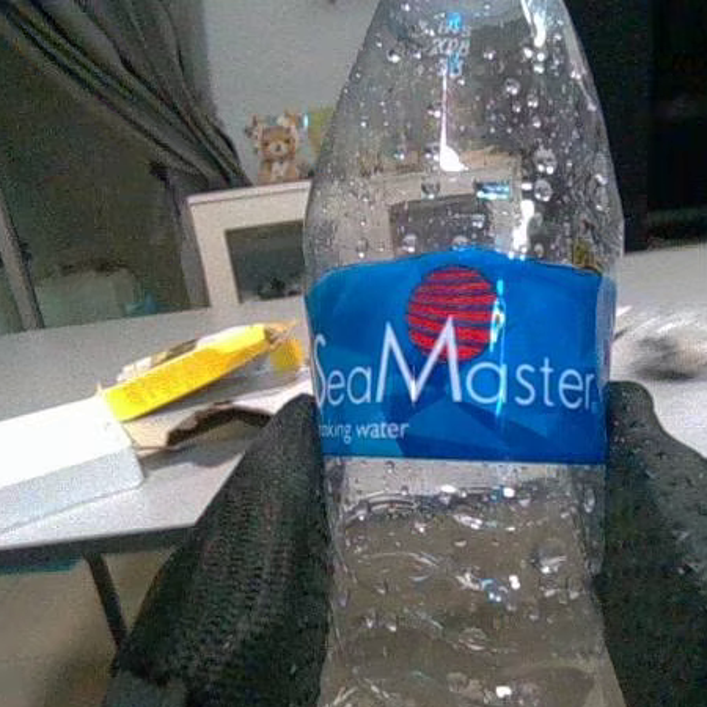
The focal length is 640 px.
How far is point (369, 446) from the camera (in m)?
0.08
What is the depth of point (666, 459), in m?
0.08
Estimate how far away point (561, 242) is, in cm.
8.3
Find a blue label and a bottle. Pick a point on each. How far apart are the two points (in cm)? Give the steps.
Blue label: pixel (467, 354), depth ≈ 7.8 cm
Bottle: pixel (464, 220), depth ≈ 8.3 cm
Difference across the image ≈ 1.7 cm
Depth difference = 8.3 - 7.8 = 0.5 cm
Distance = √(difference across the image² + depth difference²) = √(1.7² + 0.5²) = 1.8 cm
